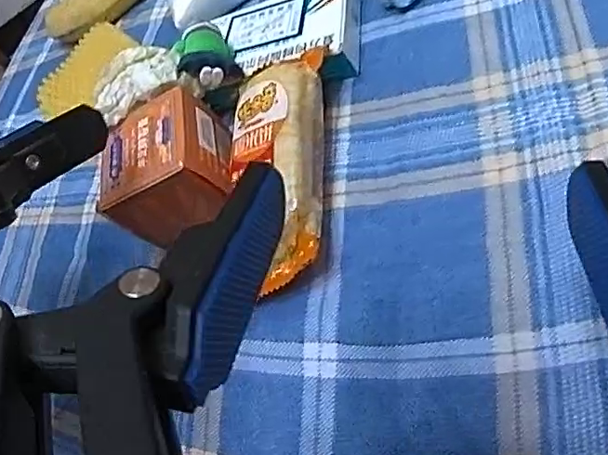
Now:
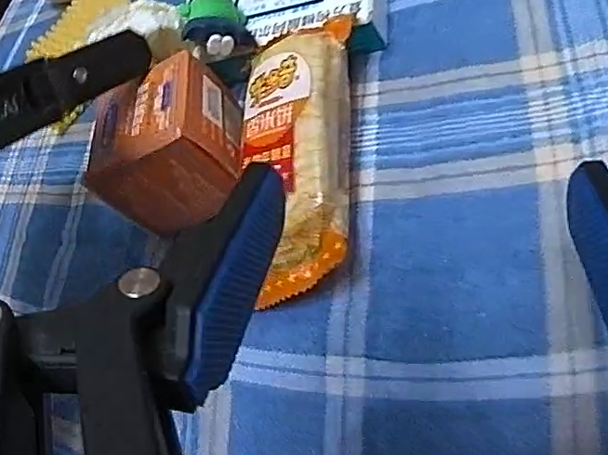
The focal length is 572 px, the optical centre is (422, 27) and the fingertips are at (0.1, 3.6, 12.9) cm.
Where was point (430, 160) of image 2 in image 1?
[393, 170]
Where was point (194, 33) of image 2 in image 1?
[188, 67]
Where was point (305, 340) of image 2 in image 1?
[285, 330]
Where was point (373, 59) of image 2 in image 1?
[346, 85]
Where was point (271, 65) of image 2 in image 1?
[255, 92]
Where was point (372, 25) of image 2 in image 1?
[343, 55]
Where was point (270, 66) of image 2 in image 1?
[253, 93]
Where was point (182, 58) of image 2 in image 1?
[176, 94]
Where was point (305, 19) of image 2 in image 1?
[285, 52]
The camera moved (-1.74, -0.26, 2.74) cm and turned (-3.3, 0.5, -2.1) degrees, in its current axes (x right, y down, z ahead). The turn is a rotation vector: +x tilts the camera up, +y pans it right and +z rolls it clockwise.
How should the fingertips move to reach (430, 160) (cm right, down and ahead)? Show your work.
Match in image 1: (393, 170)
Lens distortion: small
Corrected for the turn = (393, 170) rotated by (3.3, -0.5, 2.1) degrees = (384, 134)
Parallax in x = 384 - 430 = -46 px
Pixels from centre = 384 - 422 = -38 px
Depth = (focal length * move right - pixels from centre * move ahead) / parallax = (572 * (-1.74) - (-38) * 2.74) / (-46) = (-995.28 - (-104.12)) / (-46) = -891.16 / (-46) = 19.4 cm
Right of the camera = (x - centre x) * depth / focal length = (430 - 422) * 19.4 / 572 = 0.3 cm
Down from the camera = (y - centre y) * depth / focal length = (160 - 27) * 19.4 / 572 = 4.5 cm
Offset = (right, down, depth) - fingertips = (0.3, 4.5, 19.4) - (0.1, 3.6, 12.9) = (0.2, 0.9, 6.5) cm
Between the fingers? no
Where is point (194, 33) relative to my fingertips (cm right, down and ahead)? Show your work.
Match in image 1: (188, 67)
Lens distortion: too large to triangulate
Estimated depth ≈ 20.8 cm
Right of the camera ≈ -8.8 cm
Down from the camera ≈ 0.2 cm
Offset = (right, down, depth) - fingertips = (-8.8, 0.2, 20.8) - (0.1, 3.6, 12.9) = (-8.9, -3.4, 7.9) cm
Between the fingers? no
